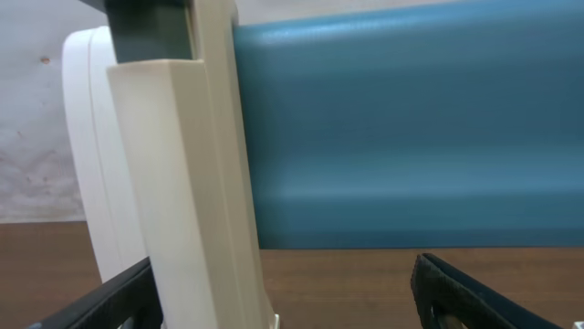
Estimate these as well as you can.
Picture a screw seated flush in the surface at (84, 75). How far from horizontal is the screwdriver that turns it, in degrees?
23

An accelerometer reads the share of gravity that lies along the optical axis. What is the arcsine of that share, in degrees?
28

